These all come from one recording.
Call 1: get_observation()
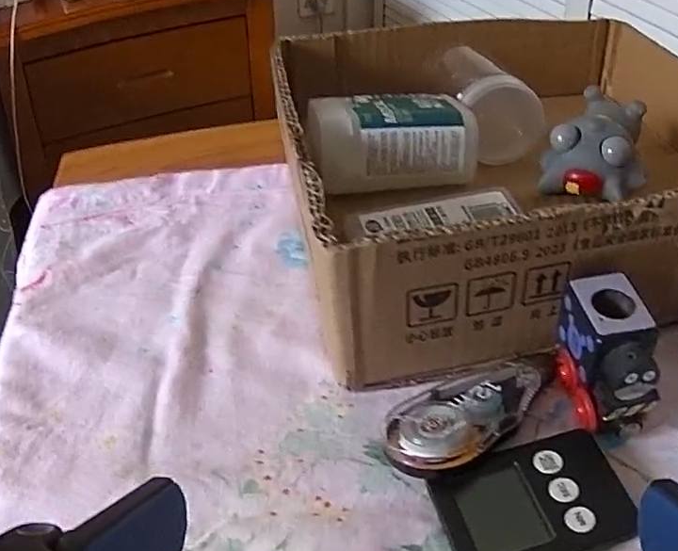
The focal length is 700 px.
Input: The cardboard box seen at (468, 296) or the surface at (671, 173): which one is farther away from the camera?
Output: the surface at (671, 173)
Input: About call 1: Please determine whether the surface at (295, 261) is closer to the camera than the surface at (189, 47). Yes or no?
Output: yes
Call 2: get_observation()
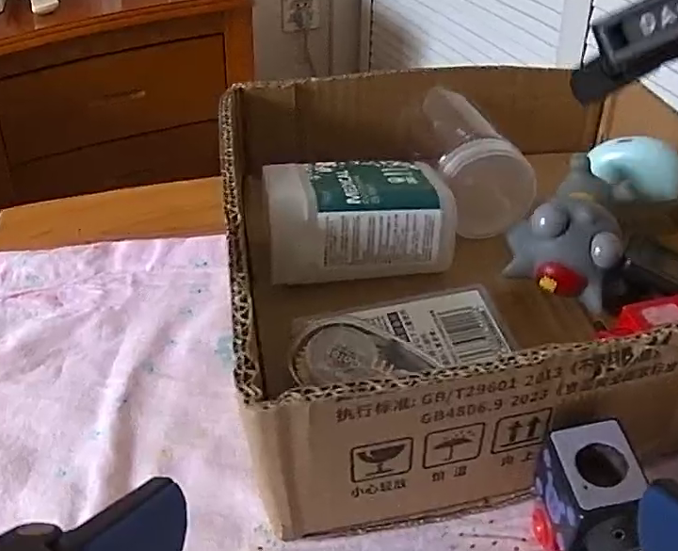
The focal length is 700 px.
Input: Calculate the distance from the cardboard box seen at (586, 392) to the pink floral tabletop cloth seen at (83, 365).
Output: approximately 225 mm
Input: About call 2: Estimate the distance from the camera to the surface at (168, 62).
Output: approximately 1050 mm
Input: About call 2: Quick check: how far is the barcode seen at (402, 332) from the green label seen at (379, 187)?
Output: approximately 68 mm
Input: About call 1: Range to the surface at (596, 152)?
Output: approximately 348 mm
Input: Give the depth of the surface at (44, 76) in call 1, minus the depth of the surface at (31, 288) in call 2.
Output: 672 mm
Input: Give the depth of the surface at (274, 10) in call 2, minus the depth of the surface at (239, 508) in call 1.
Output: 1216 mm
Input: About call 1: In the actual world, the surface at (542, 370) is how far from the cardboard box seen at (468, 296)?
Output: approximately 50 mm
